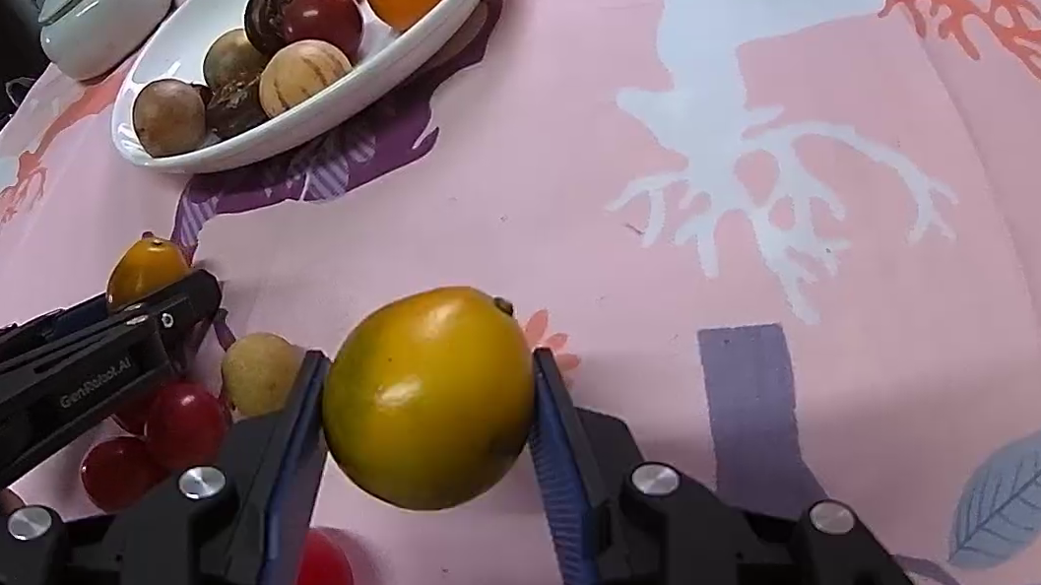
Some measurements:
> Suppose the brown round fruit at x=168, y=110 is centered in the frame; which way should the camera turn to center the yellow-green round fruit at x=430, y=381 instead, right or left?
right
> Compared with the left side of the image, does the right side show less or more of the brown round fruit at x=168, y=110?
less
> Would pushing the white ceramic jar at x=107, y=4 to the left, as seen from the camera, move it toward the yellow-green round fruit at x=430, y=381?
no
